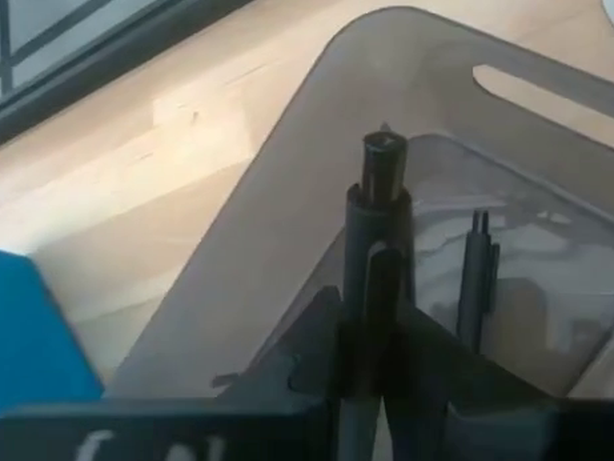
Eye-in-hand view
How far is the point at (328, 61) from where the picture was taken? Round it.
Estimated at 15 cm.
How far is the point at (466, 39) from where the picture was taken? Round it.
Estimated at 13 cm.
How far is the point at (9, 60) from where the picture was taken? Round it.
Estimated at 192 cm.
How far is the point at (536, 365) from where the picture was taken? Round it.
Estimated at 17 cm.
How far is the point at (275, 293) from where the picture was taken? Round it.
Estimated at 21 cm.
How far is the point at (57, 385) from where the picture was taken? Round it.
Estimated at 24 cm.
